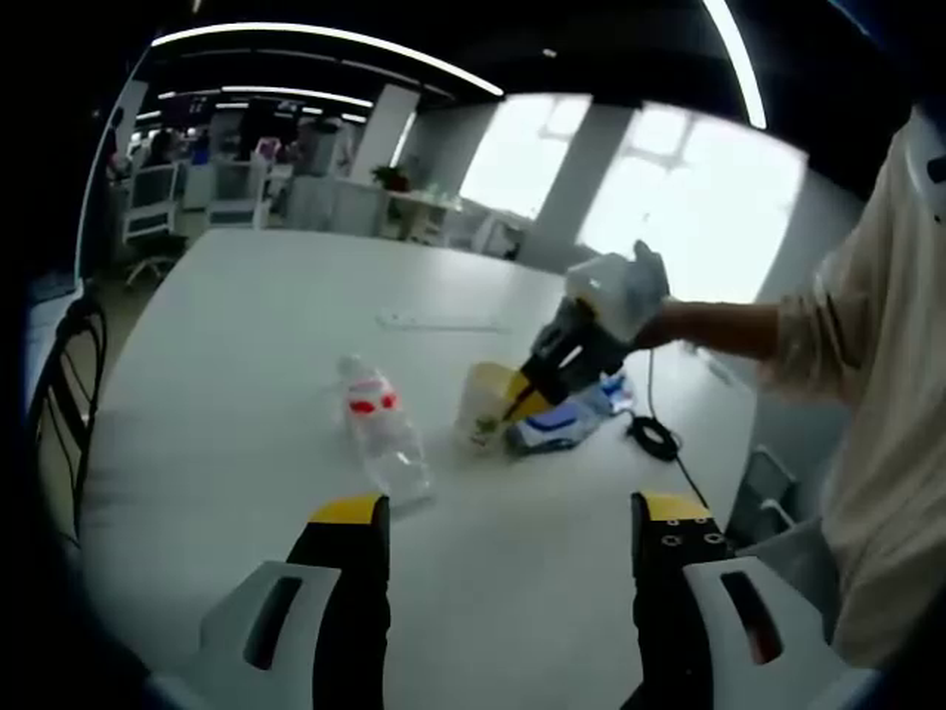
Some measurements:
The breadth of the paper cup is about 4.7 centimetres.
The length of the paper cup is about 9.7 centimetres.
From the viewpoint of this photo, the paper cup is 30.2 centimetres away.
